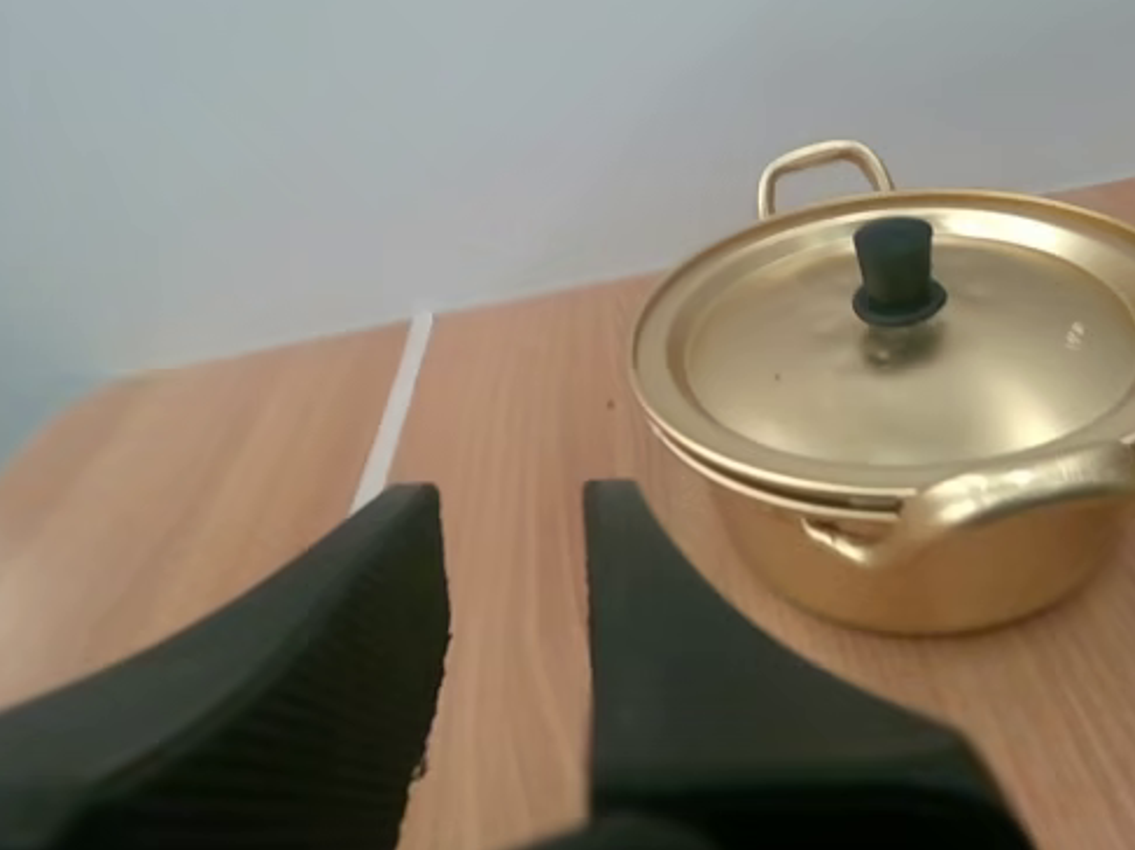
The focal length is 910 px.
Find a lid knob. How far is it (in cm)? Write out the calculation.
Location: (893, 269)
Edge pixels: (897, 217), (900, 322)
Size in the image = √((900 - 897)² + (322 - 217)²) = 105 px
Physical size ≈ 3.1 cm
Distance = focal length · physical size / size in the image = 910 · 3.1 / 105 = 26.9 cm
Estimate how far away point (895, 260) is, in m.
0.266
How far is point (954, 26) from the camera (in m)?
0.436
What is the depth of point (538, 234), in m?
0.489
